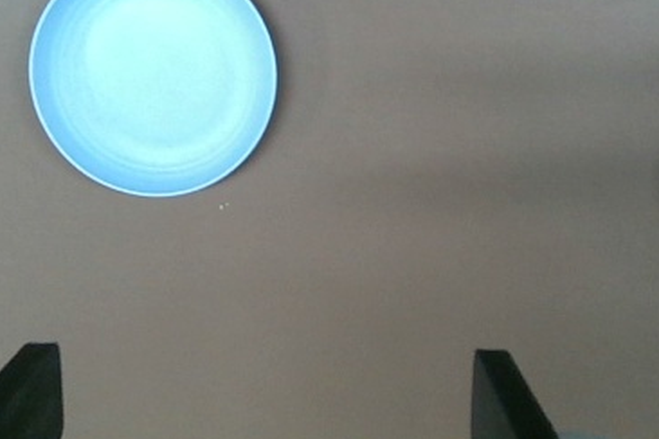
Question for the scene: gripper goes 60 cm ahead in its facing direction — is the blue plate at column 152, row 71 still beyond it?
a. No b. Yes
a

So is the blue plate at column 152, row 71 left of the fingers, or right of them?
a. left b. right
a

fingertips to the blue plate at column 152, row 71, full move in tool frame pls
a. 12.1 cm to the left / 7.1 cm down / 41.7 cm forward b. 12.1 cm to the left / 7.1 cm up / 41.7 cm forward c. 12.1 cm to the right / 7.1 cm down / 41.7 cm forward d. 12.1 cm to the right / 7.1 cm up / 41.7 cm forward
b

